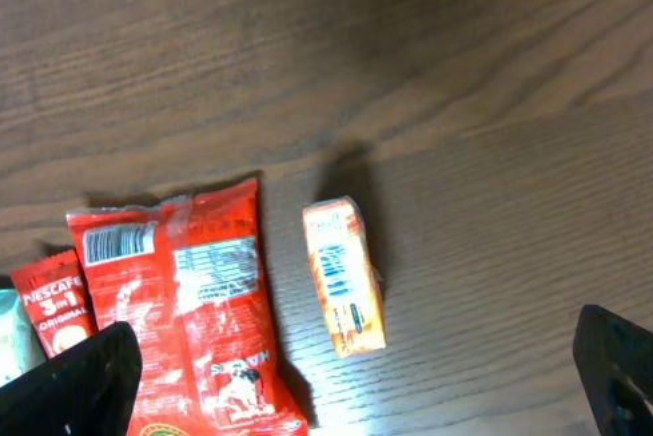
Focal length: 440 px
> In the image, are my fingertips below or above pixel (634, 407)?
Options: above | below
above
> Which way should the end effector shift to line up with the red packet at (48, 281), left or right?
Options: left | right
left
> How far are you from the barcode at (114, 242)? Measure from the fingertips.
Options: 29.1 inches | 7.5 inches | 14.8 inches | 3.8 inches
7.5 inches
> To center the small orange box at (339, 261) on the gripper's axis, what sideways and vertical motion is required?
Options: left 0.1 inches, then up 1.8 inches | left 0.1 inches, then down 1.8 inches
left 0.1 inches, then down 1.8 inches
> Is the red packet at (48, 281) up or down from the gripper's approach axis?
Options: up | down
down
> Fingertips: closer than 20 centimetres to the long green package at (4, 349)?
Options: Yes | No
No
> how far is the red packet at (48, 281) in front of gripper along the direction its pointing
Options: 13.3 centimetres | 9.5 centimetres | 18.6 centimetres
13.3 centimetres
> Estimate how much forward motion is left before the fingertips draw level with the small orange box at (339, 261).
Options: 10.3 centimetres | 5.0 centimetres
10.3 centimetres
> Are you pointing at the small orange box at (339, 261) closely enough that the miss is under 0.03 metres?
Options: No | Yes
No
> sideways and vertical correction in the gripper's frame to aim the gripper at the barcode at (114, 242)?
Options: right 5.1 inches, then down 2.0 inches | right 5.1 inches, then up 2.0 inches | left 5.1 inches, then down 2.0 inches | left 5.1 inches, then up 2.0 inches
left 5.1 inches, then down 2.0 inches
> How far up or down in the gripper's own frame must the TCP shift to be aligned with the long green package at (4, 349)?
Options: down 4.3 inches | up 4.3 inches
down 4.3 inches
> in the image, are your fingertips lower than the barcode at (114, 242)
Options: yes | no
yes
